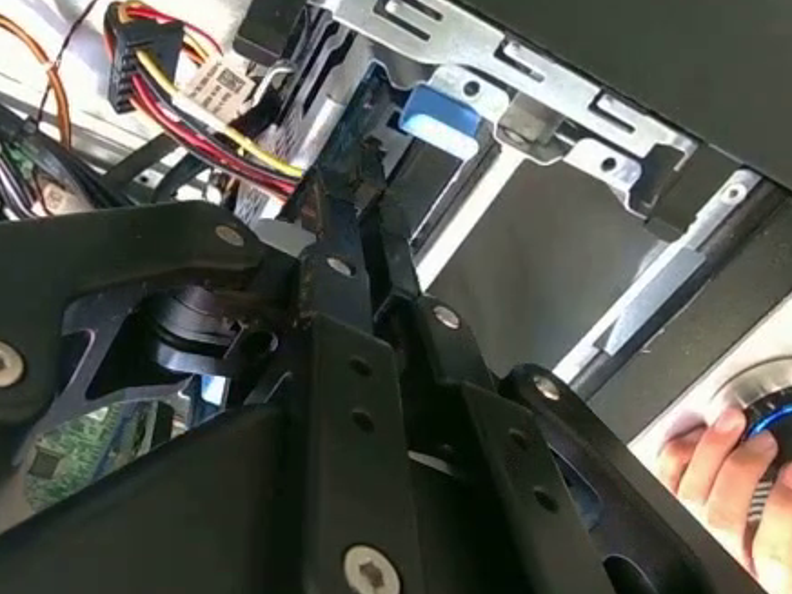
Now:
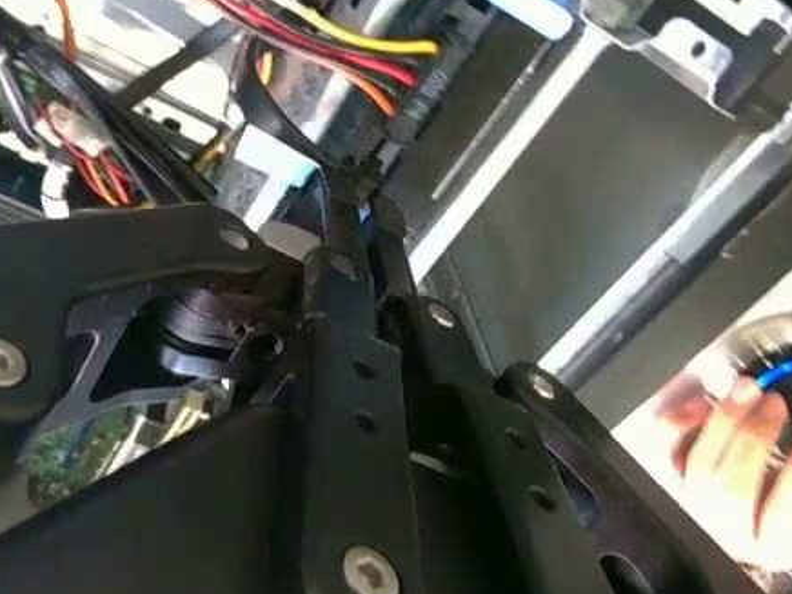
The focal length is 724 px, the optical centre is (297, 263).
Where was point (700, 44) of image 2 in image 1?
[610, 159]
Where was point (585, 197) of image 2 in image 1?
[545, 270]
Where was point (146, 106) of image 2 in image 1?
[142, 175]
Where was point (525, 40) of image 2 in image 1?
[444, 161]
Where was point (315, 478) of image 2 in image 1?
on the gripper
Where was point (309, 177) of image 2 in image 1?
hidden
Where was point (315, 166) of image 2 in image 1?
hidden
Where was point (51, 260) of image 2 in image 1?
on the gripper
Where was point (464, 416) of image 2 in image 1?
on the gripper
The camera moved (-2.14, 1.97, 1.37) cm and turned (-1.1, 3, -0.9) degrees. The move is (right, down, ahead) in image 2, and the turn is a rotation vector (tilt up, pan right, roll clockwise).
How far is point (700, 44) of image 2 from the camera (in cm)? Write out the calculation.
Same point in image 1: (610, 159)
Lens distortion: small
With the camera's turn undone = (610, 159) rotated by (1.1, -3, 0.9) degrees = (568, 152)
Shift in x = 568 - 700 = -132 px
Pixels from centre = 568 - 297 = 271 px
Depth = (focal length * move right - pixels from centre * move ahead) / shift = (724 * (-2.14) - 271 * 1.37) / (-132) = (-1549.36 - 371.27) / (-132) = -1920.63 / (-132) = 14.6 cm
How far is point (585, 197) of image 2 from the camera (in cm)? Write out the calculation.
Same point in image 1: (545, 270)
Lens distortion: small
With the camera's turn undone = (545, 270) rotated by (1.1, -3, 0.9) degrees = (503, 260)
Shift in x = 503 - 585 = -82 px
Pixels from centre = 503 - 297 = 206 px
Depth = (focal length * move right - pixels from centre * move ahead) / shift = (724 * (-2.14) - 206 * 1.37) / (-82) = (-1549.36 - 282.22) / (-82) = -1831.58 / (-82) = 22.3 cm
